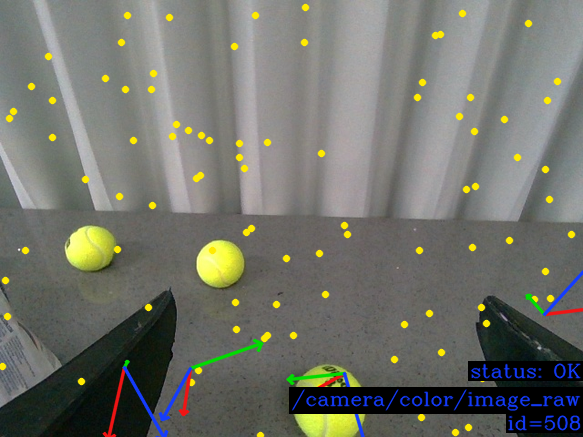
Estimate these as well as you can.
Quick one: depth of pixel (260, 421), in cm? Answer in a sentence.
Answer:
The camera sees pixel (260, 421) at a depth of 35.6 cm.
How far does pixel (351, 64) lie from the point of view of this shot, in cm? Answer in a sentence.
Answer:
Pixel (351, 64) sits 57.6 cm from the camera.
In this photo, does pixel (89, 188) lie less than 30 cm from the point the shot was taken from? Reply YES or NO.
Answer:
NO.
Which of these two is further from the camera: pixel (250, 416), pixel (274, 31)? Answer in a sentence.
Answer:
Of pixel (250, 416) and pixel (274, 31), the one farther from the camera is pixel (274, 31).
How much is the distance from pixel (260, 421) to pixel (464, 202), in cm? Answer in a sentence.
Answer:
The distance from pixel (260, 421) to pixel (464, 202) is 58.6 cm.
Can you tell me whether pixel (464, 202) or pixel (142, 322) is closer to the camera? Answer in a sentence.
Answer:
Of the two, pixel (464, 202) and pixel (142, 322), the one nearest the camera is pixel (142, 322).
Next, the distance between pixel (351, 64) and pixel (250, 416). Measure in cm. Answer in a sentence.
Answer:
A string stretched from pixel (351, 64) to pixel (250, 416) would measure 51.5 cm.
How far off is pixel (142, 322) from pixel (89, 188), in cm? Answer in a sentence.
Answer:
From pixel (89, 188) to pixel (142, 322) it is 70.4 cm.
